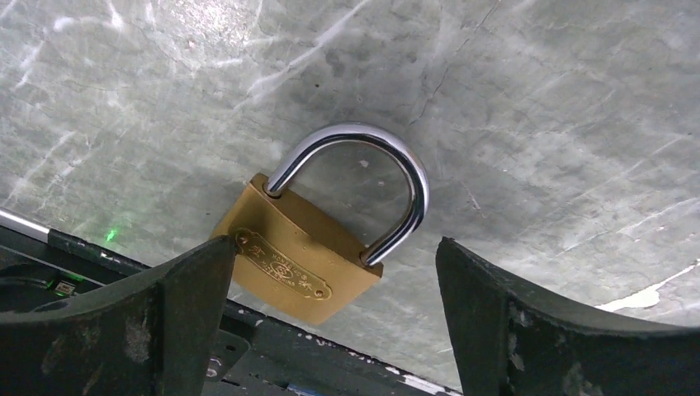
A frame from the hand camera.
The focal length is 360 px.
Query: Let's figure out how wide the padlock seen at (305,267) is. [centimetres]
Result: Best guess: 5.7 centimetres.
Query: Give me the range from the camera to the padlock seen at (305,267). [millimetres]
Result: About 153 millimetres from the camera.
